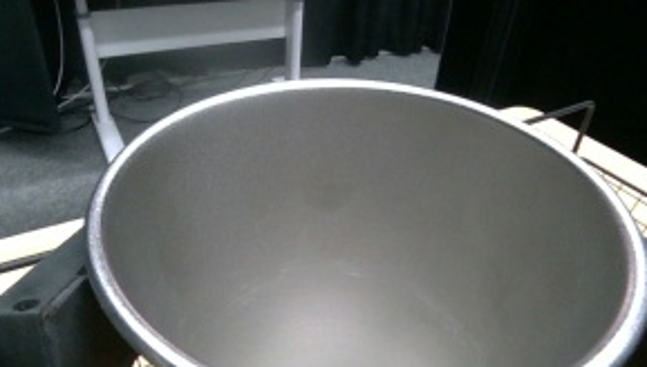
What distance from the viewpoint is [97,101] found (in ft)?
5.159

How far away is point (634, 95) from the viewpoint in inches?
45.06

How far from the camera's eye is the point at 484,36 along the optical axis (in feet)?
4.610

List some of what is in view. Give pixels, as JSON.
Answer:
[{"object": "cup", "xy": [363, 285]}]

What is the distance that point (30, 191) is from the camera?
135.4 centimetres

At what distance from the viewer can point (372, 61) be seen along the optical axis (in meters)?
2.384

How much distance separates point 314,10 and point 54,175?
1352mm

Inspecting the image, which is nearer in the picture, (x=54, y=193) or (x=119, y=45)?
(x=54, y=193)

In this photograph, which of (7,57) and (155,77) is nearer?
(7,57)

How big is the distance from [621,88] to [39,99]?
1.514 meters

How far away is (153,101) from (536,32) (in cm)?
130.8

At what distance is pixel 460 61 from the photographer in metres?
1.464

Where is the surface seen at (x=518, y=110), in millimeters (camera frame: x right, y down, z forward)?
(225, -84, 580)

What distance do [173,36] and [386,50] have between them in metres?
1.228

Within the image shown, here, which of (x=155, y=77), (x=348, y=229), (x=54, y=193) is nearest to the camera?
(x=348, y=229)

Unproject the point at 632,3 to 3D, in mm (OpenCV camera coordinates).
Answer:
(681, -397, 1123)

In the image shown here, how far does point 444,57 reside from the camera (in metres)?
1.472

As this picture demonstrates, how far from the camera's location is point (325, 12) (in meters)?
2.275
